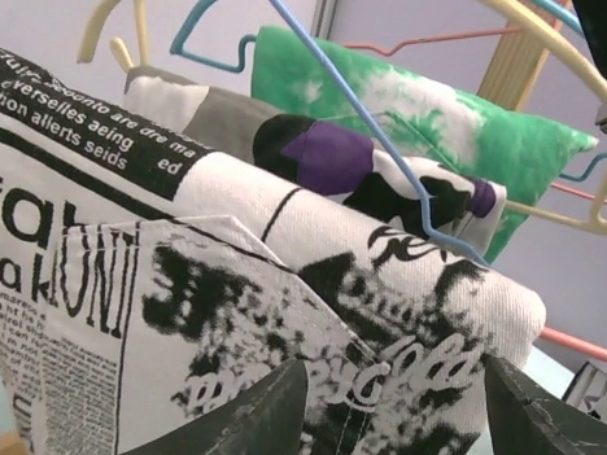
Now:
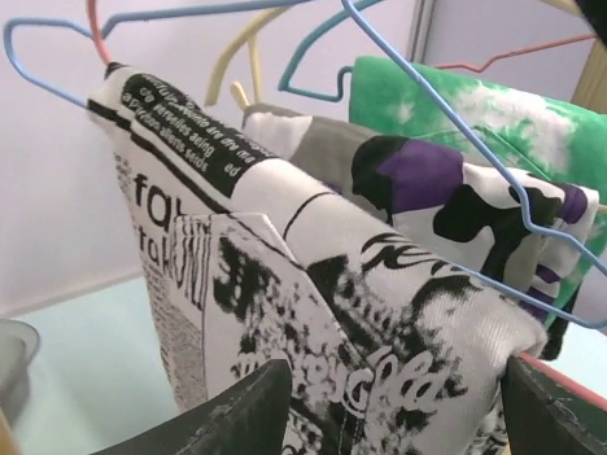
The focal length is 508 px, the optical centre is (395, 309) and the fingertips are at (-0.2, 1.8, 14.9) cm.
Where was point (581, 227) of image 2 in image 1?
[490, 221]
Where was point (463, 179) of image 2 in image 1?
[373, 167]
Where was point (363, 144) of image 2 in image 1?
[266, 122]
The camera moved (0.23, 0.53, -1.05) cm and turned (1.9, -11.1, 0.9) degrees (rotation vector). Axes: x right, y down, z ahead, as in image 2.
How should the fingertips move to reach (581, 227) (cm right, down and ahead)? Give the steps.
In image 1: (490, 221)
Lens distortion: small, but there's too little parallax to triangulate reliably
Depth ≈ 28.6 cm
Right of the camera = (x - centre x) × depth / focal length = (581 - 395) × 28.6 / 508 = 10.5 cm
Down from the camera = (y - centre y) × depth / focal length = (227 - 309) × 28.6 / 508 = -4.6 cm
From the fingertips = (right, down, depth) - fingertips = (10.5, -4.6, 28.6) - (-0.2, 1.8, 14.9) = (10.7, -6.4, 13.7) cm
Between the fingers? no
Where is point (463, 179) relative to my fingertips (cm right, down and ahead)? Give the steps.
In image 1: (373, 167)
Lens distortion: small
Without the rotation = (373, 167) rotated by (-1.9, 11.1, -0.9) degrees = (470, 183)
Shift in x = 470 - 463 = 7 px, too small to triangulate
Depth ≈ 30.2 cm
Right of the camera = (x - centre x) × depth / focal length = (463 - 395) × 30.2 / 508 = 4.0 cm
Down from the camera = (y - centre y) × depth / focal length = (179 - 309) × 30.2 / 508 = -7.7 cm
From the fingertips = (right, down, depth) - fingertips = (4.0, -7.7, 30.2) - (-0.2, 1.8, 14.9) = (4.2, -9.5, 15.3) cm
Between the fingers? no
